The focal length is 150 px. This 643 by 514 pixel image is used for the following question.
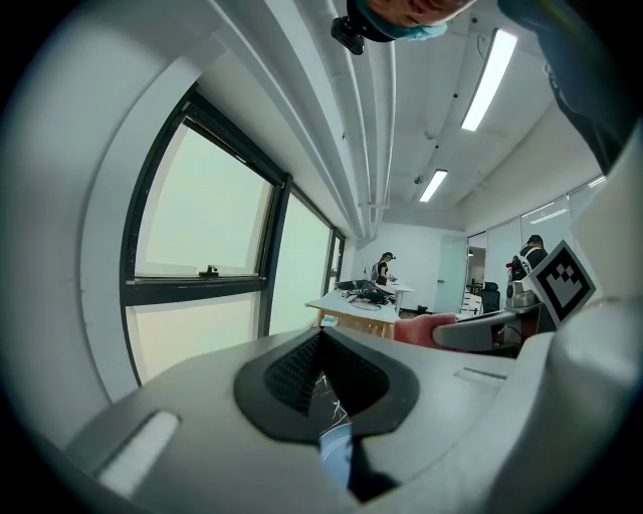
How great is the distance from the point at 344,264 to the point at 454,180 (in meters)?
3.475

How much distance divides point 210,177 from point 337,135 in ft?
2.878

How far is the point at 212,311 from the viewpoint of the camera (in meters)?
0.734

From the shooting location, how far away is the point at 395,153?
2465 mm

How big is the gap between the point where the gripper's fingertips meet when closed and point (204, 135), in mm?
896

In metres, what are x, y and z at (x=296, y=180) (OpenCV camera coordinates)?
(-0.207, -0.637, 1.255)

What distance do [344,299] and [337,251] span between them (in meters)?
1.898

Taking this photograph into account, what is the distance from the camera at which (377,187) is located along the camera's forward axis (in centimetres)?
157.8

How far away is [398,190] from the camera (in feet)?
12.491

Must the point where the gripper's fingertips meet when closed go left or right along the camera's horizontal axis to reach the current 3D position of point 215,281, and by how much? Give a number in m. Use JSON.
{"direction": "left", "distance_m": 0.571}

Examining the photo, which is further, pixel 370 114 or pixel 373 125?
pixel 373 125

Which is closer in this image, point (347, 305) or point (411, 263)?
point (347, 305)

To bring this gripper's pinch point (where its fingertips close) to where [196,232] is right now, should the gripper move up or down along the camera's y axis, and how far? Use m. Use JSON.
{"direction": "up", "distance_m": 0.153}

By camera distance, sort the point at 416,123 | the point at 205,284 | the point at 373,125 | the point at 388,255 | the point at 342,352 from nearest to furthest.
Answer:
the point at 342,352 → the point at 205,284 → the point at 373,125 → the point at 416,123 → the point at 388,255

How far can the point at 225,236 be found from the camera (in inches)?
32.05

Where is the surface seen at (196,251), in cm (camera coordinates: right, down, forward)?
(-63.3, -0.3, 64.8)

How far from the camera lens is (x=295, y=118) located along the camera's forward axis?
2.278 ft

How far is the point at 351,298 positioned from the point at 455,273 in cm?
409.3

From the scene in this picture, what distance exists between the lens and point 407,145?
7.128 feet

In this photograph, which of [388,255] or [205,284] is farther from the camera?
[388,255]

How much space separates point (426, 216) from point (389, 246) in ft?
5.121

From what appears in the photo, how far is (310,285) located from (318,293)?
472mm

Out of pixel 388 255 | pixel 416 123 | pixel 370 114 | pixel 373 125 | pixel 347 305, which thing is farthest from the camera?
pixel 388 255

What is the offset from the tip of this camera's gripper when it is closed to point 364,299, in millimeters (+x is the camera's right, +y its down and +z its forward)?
(438, 431, 1357)

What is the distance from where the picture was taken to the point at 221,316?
2.617 ft

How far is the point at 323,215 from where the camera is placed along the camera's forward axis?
86.58 inches

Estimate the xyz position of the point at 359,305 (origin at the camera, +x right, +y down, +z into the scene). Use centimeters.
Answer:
(37.4, 51.8, 138.9)
